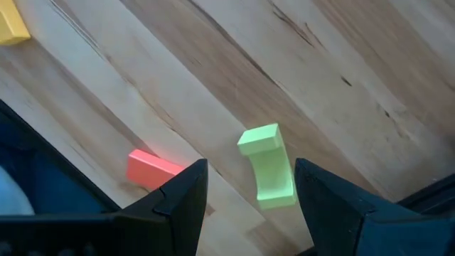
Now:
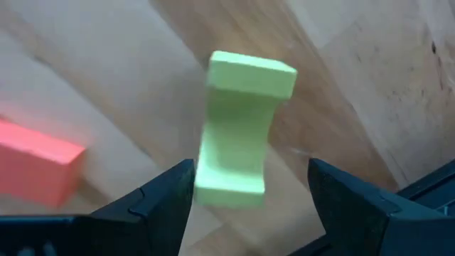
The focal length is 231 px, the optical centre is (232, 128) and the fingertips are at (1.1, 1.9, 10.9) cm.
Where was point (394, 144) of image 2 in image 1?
[376, 172]
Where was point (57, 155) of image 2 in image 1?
[171, 171]
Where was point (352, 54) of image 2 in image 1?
[332, 120]
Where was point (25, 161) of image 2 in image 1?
[155, 171]
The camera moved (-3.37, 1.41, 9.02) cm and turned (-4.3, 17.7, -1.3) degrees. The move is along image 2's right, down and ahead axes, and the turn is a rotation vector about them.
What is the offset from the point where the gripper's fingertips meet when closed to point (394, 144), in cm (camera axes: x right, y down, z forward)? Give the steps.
Match in image 1: (376, 172)
Lens distortion: small
Without the rotation = (376, 172) rotated by (4.3, -17.7, 1.3) degrees = (289, 152)
Shift in x = 289 - 394 = -105 px
Pixels from centre = 289 - 232 = 57 px
Depth = (focal length * move right - pixels from centre * move ahead) / shift = (231 * (-3.37) - 57 * 9.02) / (-105) = (-778.47 - 514.14) / (-105) = -1292.61 / (-105) = 12.3 cm
Right of the camera = (x - centre x) * depth / focal length = (394 - 232) * 12.3 / 231 = 8.6 cm
Down from the camera = (y - centre y) * depth / focal length = (144 - 128) * 12.3 / 231 = 0.9 cm
From the fingertips = (right, down, depth) - fingertips = (8.6, 0.9, 12.3) - (1.1, 1.9, 10.9) = (7.5, -1.0, 1.4) cm
Would the fingertips close on that exact spot? no
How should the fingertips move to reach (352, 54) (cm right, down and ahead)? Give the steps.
Match in image 1: (332, 120)
Lens distortion: small
Without the rotation = (332, 120) rotated by (4.3, -17.7, 1.3) degrees = (256, 105)
Shift in x = 256 - 352 = -96 px
Pixels from centre = 256 - 232 = 24 px
Depth = (focal length * move right - pixels from centre * move ahead) / shift = (231 * (-3.37) - 24 * 9.02) / (-96) = (-778.47 - 216.48) / (-96) = -994.95 / (-96) = 10.4 cm
Right of the camera = (x - centre x) * depth / focal length = (352 - 232) * 10.4 / 231 = 5.4 cm
Down from the camera = (y - centre y) * depth / focal length = (54 - 128) * 10.4 / 231 = -3.3 cm
From the fingertips = (right, down, depth) - fingertips = (5.4, -3.3, 10.4) - (1.1, 1.9, 10.9) = (4.3, -5.2, -0.5) cm
Would the fingertips close on that exact spot? no
